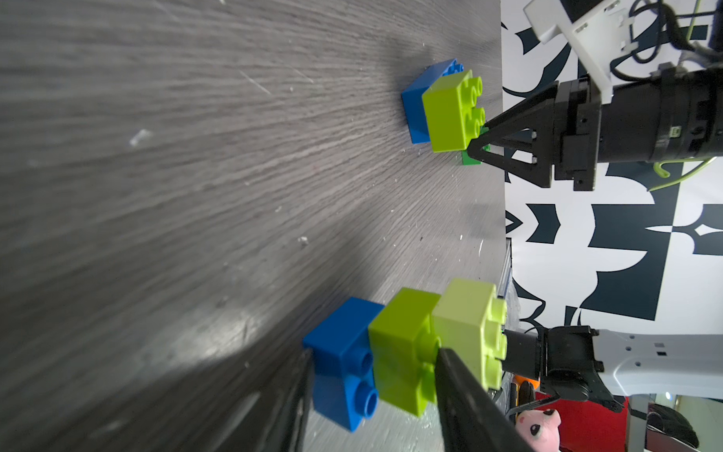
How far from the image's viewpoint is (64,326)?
0.046 metres

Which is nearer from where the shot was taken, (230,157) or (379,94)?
(230,157)

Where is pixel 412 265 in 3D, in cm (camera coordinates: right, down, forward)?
(3.2, 2.3, 16.8)

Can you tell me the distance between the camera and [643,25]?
42.5cm

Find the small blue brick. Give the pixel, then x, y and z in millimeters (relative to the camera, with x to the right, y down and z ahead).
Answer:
(342, 369), at (-6, 41, 82)

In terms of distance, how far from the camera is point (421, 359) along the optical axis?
0.086 meters

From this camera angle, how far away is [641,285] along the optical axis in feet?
1.903

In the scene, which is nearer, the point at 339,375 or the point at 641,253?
the point at 339,375

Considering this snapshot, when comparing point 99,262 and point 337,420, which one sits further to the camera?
point 337,420

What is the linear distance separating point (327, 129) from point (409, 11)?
107mm

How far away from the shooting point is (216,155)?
0.065 meters

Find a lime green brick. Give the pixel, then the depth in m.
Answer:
(394, 345), 0.086 m

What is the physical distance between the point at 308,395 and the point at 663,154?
0.891 feet

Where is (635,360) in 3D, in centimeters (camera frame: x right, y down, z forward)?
(33.9, 15.5, 32.4)

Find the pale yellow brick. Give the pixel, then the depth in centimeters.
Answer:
[468,328], 8.8 centimeters

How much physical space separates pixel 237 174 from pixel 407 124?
0.370 feet

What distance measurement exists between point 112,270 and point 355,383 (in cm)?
7.0

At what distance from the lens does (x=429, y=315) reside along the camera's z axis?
3.66 inches

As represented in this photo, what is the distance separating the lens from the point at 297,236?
88 millimetres

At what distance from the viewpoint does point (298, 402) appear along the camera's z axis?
0.263 ft
